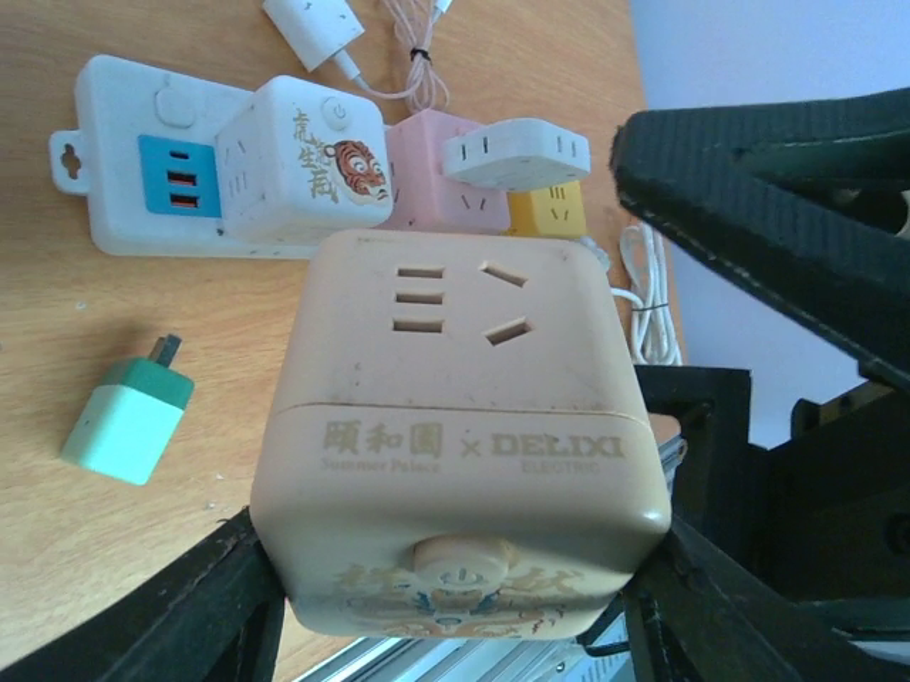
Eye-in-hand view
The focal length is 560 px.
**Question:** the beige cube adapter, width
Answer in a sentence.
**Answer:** The breadth of the beige cube adapter is about 52 mm.

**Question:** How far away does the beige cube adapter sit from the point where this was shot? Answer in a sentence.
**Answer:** Relative to the camera, the beige cube adapter sits at a depth of 68 mm.

